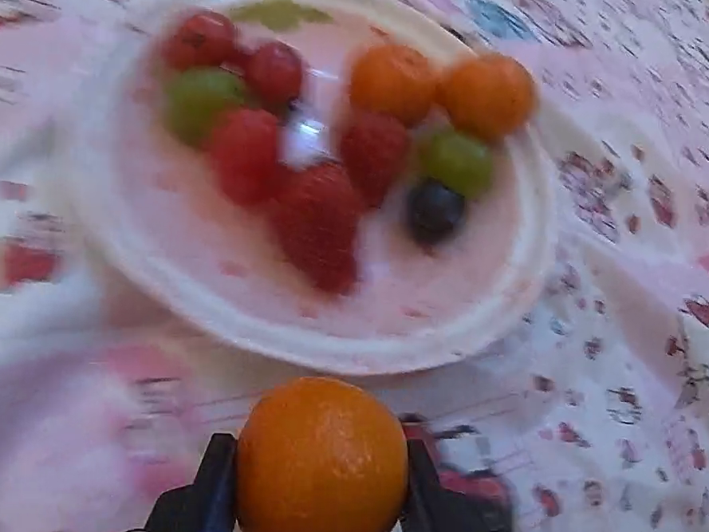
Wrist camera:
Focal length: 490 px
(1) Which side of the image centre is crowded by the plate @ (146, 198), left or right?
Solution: left
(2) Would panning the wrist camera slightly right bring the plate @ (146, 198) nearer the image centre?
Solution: no
